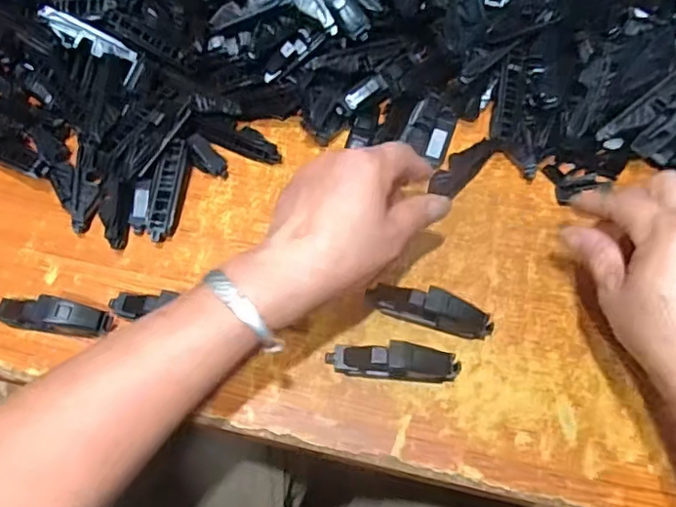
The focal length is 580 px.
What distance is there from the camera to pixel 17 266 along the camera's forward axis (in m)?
0.399

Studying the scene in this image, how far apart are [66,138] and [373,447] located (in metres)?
0.325

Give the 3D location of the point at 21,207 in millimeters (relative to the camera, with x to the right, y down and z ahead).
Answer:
(-236, -35, 417)

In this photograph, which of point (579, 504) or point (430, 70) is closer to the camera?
point (579, 504)

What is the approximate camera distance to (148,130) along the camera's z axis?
0.416 meters

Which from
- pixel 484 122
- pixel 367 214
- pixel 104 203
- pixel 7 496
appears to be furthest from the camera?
pixel 484 122

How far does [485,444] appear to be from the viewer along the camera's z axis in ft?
1.182

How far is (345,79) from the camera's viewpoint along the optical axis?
442mm

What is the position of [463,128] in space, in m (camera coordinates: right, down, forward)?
(0.100, -0.100, 0.471)

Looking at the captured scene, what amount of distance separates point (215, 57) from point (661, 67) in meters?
0.328

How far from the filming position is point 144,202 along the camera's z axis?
411 mm

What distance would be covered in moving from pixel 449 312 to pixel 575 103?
0.601ft

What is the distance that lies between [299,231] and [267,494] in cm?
25.7

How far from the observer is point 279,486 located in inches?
18.71

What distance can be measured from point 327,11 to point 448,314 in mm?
235

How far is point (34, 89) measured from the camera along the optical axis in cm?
44.3

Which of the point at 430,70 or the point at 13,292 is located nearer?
the point at 13,292

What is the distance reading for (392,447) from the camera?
356 millimetres

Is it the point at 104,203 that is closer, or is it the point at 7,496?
the point at 7,496

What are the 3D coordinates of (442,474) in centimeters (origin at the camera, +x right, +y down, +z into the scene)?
(6.2, 13.2, 35.1)

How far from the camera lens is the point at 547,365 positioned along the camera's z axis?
383mm

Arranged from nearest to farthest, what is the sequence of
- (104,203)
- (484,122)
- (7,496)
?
1. (7,496)
2. (104,203)
3. (484,122)

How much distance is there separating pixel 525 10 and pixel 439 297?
0.730 feet
